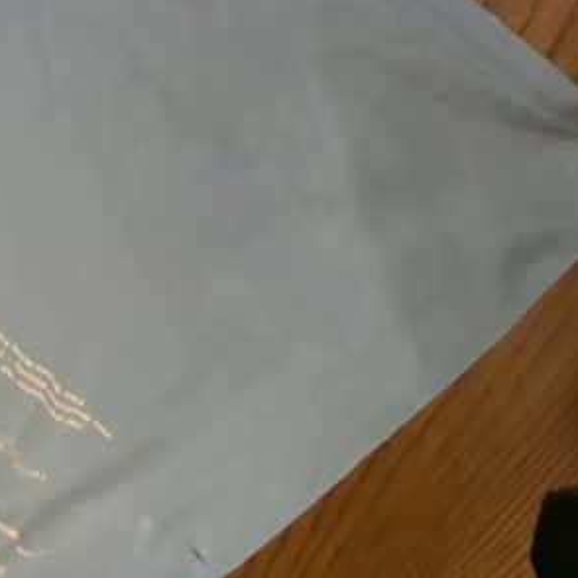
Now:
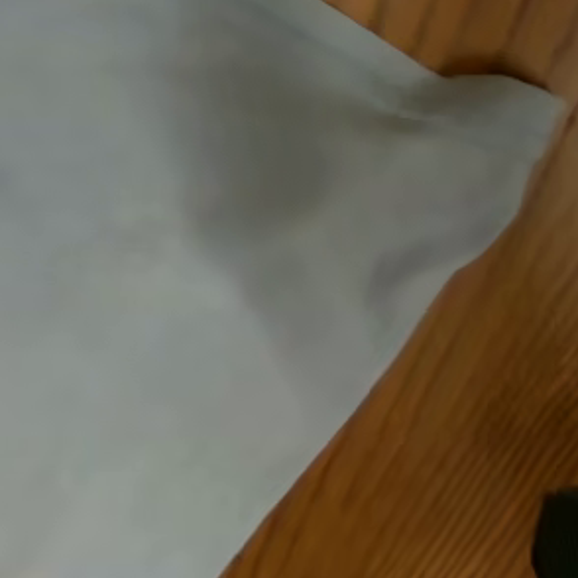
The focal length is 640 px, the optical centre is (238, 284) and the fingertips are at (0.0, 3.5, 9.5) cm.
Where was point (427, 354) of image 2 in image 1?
[538, 330]
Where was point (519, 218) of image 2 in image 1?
out of view
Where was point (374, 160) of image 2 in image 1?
[524, 158]
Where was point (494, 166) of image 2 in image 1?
out of view
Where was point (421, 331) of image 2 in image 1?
[536, 309]
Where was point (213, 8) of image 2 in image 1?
[418, 23]
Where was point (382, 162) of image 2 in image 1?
[531, 161]
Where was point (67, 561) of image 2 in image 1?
[177, 473]
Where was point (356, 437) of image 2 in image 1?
[462, 395]
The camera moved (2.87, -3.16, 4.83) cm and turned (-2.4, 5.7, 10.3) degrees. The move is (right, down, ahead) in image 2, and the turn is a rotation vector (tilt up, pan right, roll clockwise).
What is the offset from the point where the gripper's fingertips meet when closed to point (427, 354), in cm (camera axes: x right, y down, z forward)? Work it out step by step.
Match in image 1: (538, 330)
Lens distortion: small
With the camera's turn undone = (538, 330) rotated by (2.4, -5.7, -10.3) degrees = (465, 255)
Shift in y = 255 - 354 = -99 px
Pixels from centre = 255 - 284 = -29 px
Depth = (focal length * move down - pixels from centre * move ahead) / shift = (640 * (-3.16) - (-29) * 4.83) / (-99) = (-2022.4 - (-140.07)) / (-99) = -1882.33 / (-99) = 19.0 cm
Right of the camera = (x - centre x) * depth / focal length = (427 - 238) * 19.0 / 640 = 5.6 cm
Down from the camera = (y - centre y) * depth / focal length = (354 - 284) * 19.0 / 640 = 2.1 cm
Offset = (right, down, depth) - fingertips = (5.6, 2.1, 19.0) - (0.0, 3.5, 9.5) = (5.6, -1.4, 9.5) cm
Would the fingertips close on that exact spot? no
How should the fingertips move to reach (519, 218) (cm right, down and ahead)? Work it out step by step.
Match in image 1: out of view, so can't triangulate
Estimated depth ≈ 16.4 cm
Right of the camera = (x - centre x) * depth / focal length = (519 - 238) * 16.4 / 640 = 7.2 cm
Down from the camera = (y - centre y) * depth / focal length = (218 - 284) * 16.4 / 640 = -1.7 cm
Offset = (right, down, depth) - fingertips = (7.2, -1.7, 16.4) - (0.0, 3.5, 9.5) = (7.2, -5.2, 6.9) cm
Would the fingertips close on that exact spot? no
